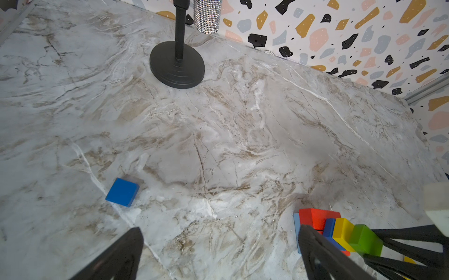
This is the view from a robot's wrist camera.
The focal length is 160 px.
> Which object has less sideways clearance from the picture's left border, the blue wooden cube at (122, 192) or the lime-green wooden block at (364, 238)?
the blue wooden cube
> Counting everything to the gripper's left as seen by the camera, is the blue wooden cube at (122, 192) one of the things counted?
yes
